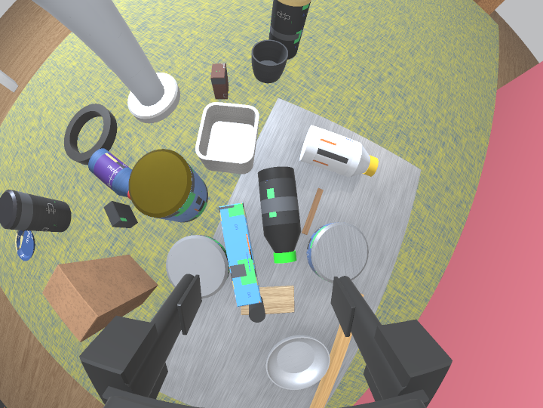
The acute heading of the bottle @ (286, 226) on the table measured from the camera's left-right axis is 84 deg.
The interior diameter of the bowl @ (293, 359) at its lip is 9.1cm.
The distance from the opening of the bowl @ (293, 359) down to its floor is 2.3cm.
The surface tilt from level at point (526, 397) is 90 deg.
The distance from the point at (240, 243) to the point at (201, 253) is 11.5cm.
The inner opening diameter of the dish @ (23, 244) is 5.8cm.
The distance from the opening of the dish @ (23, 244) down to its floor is 0.8cm.
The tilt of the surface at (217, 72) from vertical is 90 deg.
